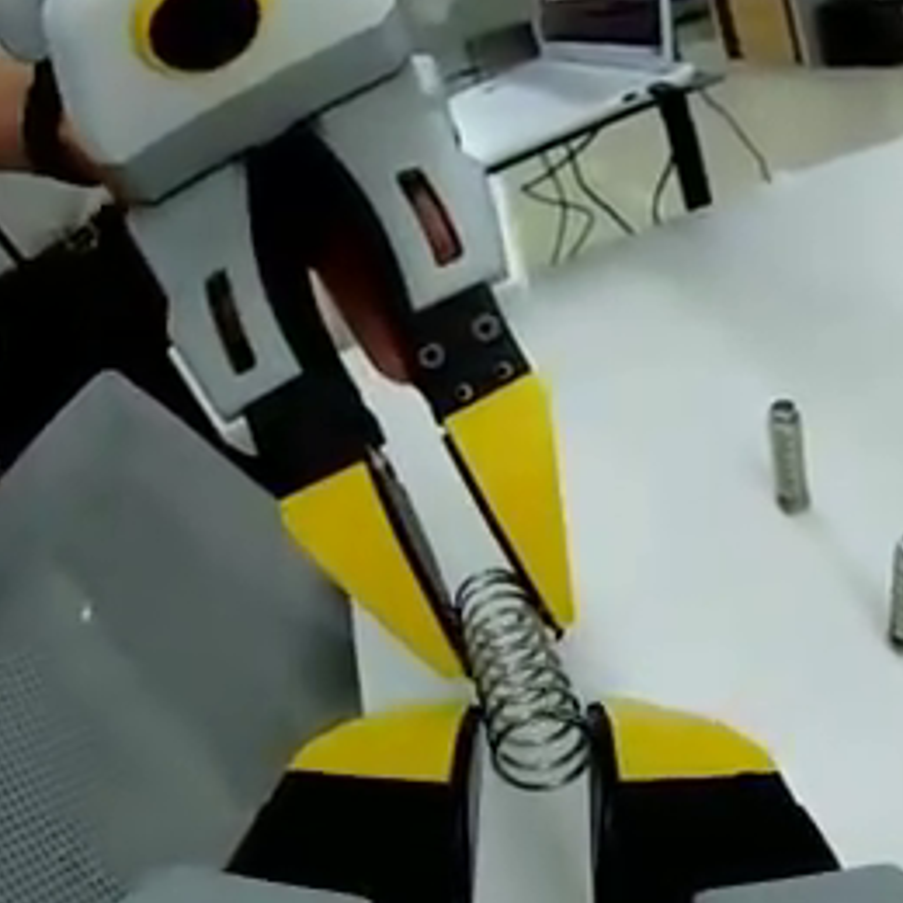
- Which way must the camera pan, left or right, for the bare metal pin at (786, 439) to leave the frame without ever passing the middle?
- left
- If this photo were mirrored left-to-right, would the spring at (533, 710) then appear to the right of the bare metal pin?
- yes
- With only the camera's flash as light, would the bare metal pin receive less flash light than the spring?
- yes
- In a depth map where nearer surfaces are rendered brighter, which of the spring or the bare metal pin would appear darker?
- the bare metal pin
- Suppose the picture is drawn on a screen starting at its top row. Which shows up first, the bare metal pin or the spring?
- the bare metal pin
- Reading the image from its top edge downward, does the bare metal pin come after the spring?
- no
